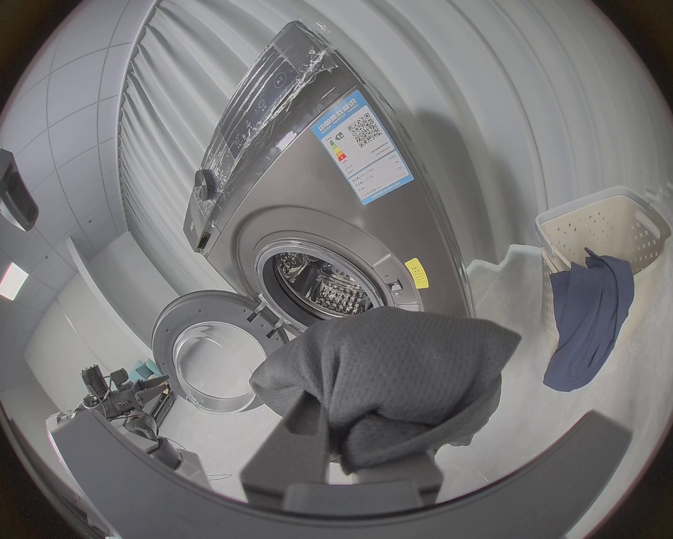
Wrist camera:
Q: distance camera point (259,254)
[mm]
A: 367 millimetres
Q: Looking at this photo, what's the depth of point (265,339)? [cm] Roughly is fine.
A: 50 centimetres
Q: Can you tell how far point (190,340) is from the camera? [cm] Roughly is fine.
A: 42 centimetres
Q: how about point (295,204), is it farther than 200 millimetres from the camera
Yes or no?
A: yes
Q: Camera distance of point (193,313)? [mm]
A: 414 millimetres
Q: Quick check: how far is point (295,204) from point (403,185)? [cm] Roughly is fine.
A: 15 centimetres
